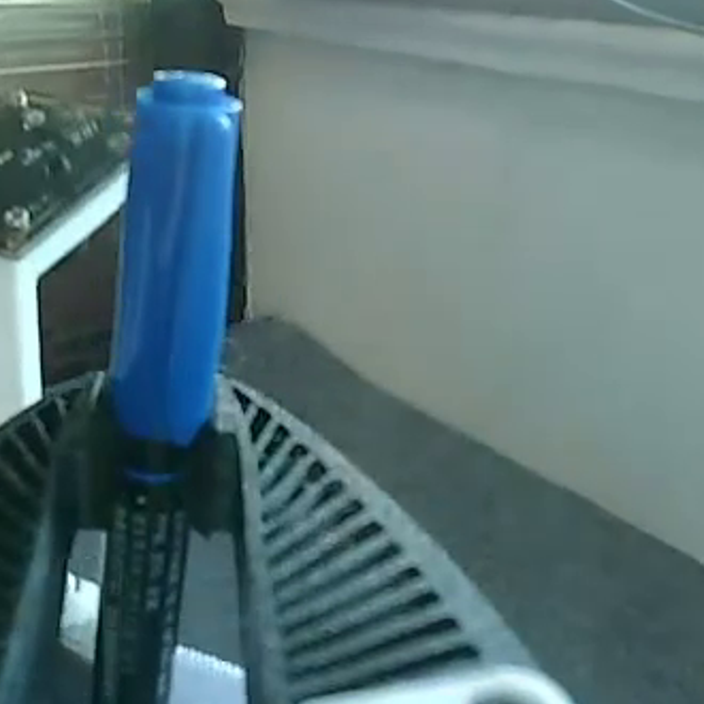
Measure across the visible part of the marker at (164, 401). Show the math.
Real size ≈ 1.3 cm
Edges: (111, 397), (213, 406)
Size in the image = √((213 − 111)² + (406 − 397)²) = 102 px
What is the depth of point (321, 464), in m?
0.108
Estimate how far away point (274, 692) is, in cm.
7.8
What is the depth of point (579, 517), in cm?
53.6
